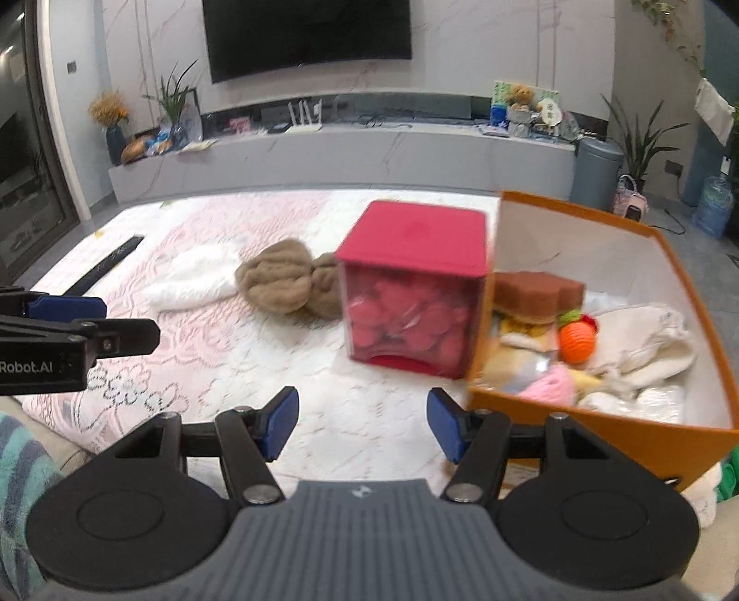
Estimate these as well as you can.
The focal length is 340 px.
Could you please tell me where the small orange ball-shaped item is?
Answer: In the open orange-edged box.
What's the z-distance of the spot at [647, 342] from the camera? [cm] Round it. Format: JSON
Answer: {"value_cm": 23}
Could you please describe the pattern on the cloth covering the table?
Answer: It has a pink floral, lace-like pattern on a white background.
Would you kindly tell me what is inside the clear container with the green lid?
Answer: The lid is red, not green; red pieces are inside.
